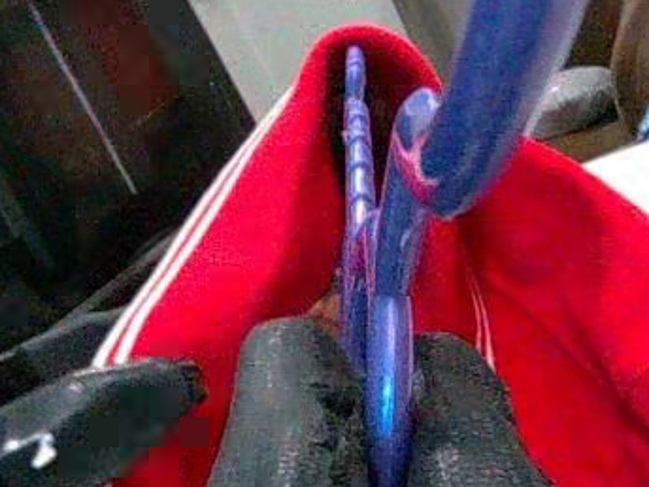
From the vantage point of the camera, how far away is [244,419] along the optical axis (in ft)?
0.226

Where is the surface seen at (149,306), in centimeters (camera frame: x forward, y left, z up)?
(21.5, 5.1, -1.9)

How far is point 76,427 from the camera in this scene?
189 mm

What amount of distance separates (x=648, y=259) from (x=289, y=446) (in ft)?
0.617

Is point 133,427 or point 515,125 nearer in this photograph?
point 515,125

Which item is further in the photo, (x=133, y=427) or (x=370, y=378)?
(x=133, y=427)

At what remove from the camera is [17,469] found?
186 mm

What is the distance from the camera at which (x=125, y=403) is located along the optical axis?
193 mm

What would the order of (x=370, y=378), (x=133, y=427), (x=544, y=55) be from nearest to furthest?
(x=544, y=55), (x=370, y=378), (x=133, y=427)

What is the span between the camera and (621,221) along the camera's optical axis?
9.00 inches

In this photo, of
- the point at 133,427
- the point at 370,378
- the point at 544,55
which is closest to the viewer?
the point at 544,55

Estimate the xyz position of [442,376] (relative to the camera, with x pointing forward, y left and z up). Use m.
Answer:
(0.078, -0.012, -0.014)

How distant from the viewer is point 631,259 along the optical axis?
22.6 cm

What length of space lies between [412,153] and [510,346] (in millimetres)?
203

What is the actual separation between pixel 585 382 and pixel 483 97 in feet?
0.669

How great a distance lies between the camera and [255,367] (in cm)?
7.7

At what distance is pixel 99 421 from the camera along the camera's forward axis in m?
0.191

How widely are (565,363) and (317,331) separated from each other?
0.589ft

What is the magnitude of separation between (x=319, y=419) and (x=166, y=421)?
0.139m

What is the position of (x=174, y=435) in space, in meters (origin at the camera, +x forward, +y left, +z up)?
(0.217, 0.044, -0.057)

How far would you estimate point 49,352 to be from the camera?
0.831ft

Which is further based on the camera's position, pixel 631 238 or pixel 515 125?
pixel 631 238

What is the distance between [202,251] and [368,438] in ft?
0.510
